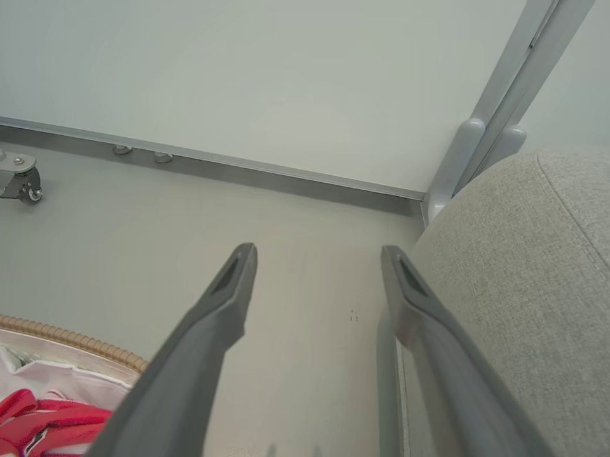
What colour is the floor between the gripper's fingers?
Grey
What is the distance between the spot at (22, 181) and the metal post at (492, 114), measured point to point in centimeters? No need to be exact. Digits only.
82
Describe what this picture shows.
Two gripper fingers reach over a plain grey floor, with a padded grey piece of furniture on the right, a rimmed container holding red and white cloth at the lower left, and a pale panel and a caster wheel in the background.
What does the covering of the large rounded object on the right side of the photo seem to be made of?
Woven fabric
